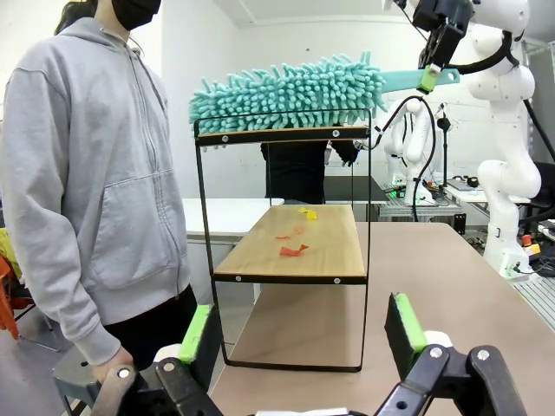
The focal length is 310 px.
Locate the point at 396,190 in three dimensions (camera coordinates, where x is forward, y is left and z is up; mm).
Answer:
(2408, -955, 183)

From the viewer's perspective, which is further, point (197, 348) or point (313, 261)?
point (313, 261)

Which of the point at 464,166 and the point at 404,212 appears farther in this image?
the point at 464,166

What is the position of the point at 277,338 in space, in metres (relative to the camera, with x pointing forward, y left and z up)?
(0.512, 0.002, -0.216)

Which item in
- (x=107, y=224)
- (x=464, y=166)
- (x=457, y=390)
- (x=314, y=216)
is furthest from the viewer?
(x=464, y=166)

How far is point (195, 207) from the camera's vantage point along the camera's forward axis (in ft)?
5.25

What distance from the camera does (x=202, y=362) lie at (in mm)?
109

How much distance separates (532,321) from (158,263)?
749 millimetres

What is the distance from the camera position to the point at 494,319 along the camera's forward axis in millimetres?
479

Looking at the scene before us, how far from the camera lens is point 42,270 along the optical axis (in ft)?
1.13

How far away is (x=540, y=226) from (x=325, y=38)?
3.13m

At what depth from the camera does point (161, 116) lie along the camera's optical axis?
2.111 ft

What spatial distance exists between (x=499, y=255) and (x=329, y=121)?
85.5cm

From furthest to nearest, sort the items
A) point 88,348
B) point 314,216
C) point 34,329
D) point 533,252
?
point 34,329 → point 533,252 → point 314,216 → point 88,348

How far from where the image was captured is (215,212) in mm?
1433

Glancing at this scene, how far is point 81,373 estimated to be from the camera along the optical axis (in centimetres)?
80.1

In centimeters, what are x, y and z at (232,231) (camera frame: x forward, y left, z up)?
(112.7, 16.3, -6.8)

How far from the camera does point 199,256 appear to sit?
2229 mm

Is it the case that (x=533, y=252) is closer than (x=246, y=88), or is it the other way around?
(x=246, y=88)

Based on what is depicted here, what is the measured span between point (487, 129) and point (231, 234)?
11.940ft

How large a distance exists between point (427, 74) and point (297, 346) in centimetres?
46.9

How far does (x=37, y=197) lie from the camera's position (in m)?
0.34

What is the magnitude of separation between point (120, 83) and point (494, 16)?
2.344 ft
